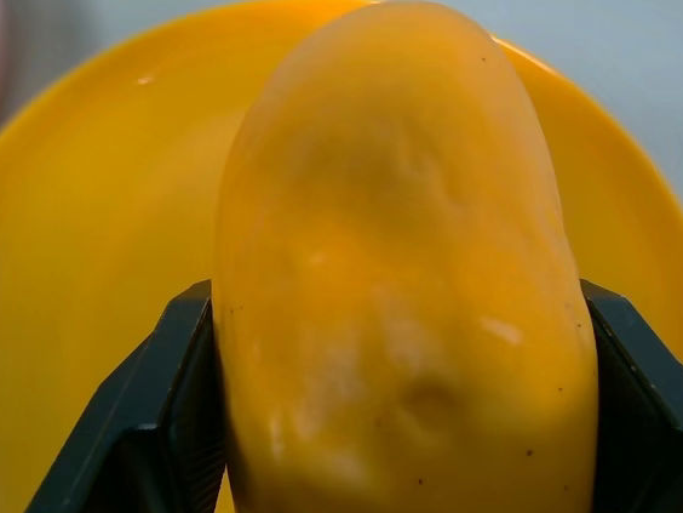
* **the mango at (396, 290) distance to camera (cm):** 6.0
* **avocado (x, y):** No avocado visible
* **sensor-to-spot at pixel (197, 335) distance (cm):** 6.8
